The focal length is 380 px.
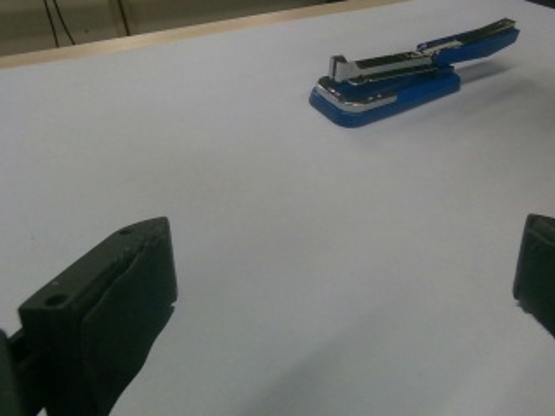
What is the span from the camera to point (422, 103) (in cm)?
30.1

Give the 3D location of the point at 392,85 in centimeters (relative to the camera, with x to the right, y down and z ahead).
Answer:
(9.1, -9.7, 29.1)

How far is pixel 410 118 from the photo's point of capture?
286 mm

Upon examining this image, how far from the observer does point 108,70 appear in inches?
13.57

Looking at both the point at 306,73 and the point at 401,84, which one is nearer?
the point at 401,84

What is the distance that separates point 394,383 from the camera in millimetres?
143

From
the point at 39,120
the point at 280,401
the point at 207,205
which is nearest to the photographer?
the point at 280,401

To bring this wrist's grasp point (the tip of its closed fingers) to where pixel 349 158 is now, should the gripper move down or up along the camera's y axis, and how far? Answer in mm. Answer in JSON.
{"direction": "up", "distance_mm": 41}

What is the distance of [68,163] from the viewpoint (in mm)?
247

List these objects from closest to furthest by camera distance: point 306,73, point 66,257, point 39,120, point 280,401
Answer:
point 280,401
point 66,257
point 39,120
point 306,73

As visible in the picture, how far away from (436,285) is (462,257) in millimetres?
25

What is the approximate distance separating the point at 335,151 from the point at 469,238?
0.102m

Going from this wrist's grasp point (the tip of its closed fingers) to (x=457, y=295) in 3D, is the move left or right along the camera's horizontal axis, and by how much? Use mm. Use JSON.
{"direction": "right", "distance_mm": 66}

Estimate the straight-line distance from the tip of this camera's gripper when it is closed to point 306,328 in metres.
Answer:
0.066

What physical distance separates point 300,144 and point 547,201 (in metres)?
0.159

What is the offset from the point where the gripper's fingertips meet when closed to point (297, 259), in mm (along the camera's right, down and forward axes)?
(-8, 18, 76)

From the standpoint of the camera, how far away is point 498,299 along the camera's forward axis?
168 millimetres

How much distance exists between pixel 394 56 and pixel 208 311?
245mm

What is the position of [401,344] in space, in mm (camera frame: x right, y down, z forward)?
(52, 57, 155)

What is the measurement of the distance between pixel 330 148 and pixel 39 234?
0.177 metres

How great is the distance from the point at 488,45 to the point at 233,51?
240mm

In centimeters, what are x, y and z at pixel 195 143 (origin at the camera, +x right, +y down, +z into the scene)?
(-5.6, -4.5, 26.3)

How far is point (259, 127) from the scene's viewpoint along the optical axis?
10.91 inches

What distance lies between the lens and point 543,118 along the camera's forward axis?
28.6 centimetres

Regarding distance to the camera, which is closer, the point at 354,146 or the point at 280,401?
the point at 280,401

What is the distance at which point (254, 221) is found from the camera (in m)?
0.208

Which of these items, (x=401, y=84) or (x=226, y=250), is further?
(x=401, y=84)
